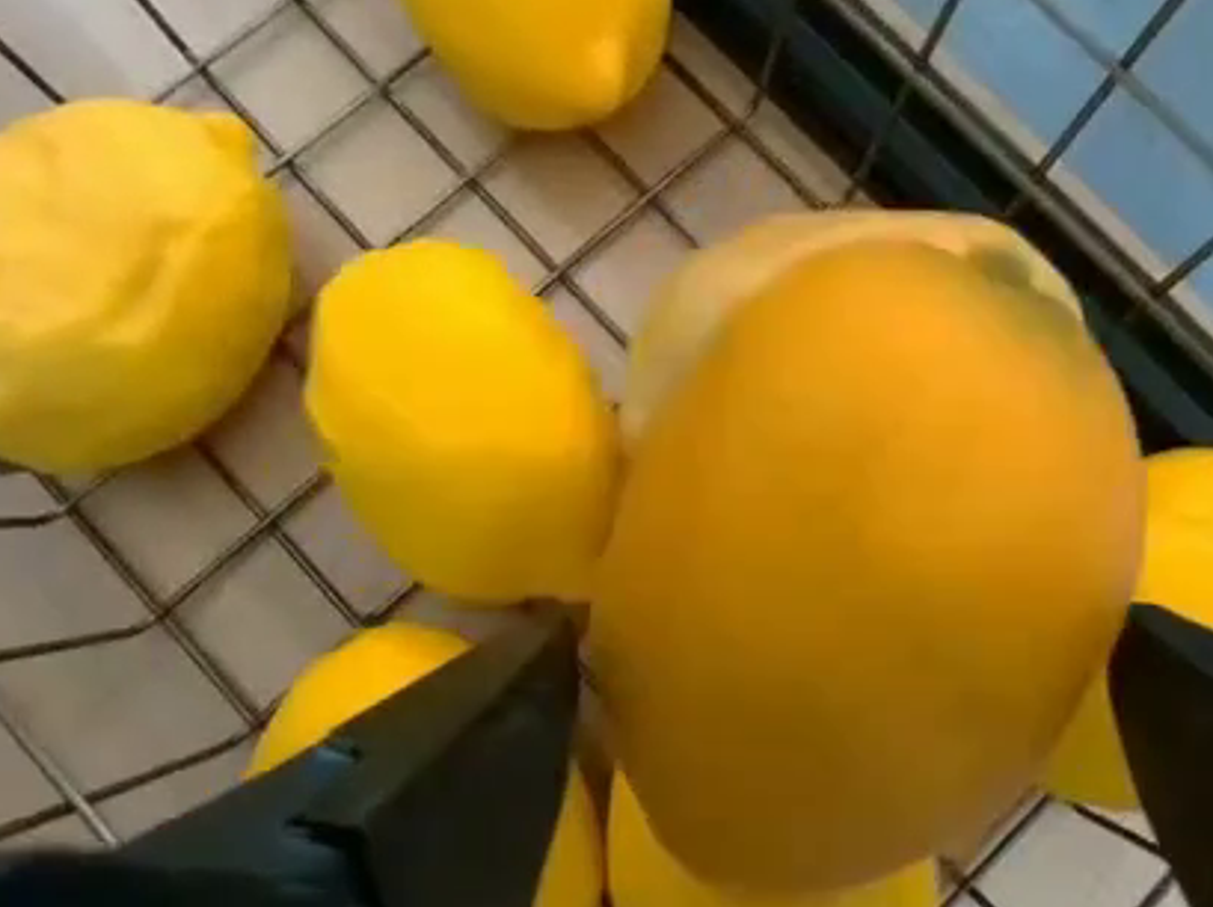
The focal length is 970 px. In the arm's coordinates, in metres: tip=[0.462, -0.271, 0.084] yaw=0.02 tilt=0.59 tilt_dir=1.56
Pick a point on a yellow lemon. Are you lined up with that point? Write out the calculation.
Yellow lemon: at (96, 265)
Where the gripper would land: (836, 659)
Error right in the image ≈ -0.114 m
Error up in the image ≈ 0.063 m
Image right, in the arm's axes = (cos(yaw), sin(yaw)) = (cos(0.02), sin(0.02)) = (1.000, 0.020)
Image up, in the arm's axes = (-sin(yaw), cos(yaw)) = (-0.020, 1.000)
Move = error right × image right + error up × image up = -0.114 × (1.000, 0.020) + 0.063 × (-0.020, 1.000) = (-0.115, 0.061) m
Goal = tip + move = (0.462, -0.271) + (-0.115, 0.061) = (0.347, -0.210) m
Distance to move = √((-0.115)² + 0.061²) = 0.130 m
Lined up (within 0.02 m)? 0.130 ≥ 0.02, so no
